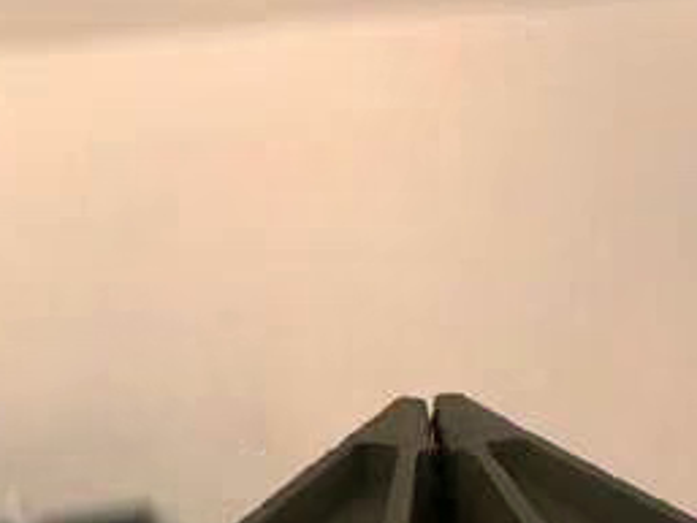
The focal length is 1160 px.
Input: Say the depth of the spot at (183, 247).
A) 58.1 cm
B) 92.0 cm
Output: A
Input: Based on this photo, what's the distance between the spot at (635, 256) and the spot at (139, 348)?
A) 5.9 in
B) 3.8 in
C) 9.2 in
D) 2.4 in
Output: C
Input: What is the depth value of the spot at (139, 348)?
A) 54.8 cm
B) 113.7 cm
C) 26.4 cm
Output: A
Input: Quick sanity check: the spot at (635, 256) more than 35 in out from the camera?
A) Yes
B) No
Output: B
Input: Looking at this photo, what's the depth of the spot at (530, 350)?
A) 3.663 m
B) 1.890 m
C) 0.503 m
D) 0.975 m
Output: C
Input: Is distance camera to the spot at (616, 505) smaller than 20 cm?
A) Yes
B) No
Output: A
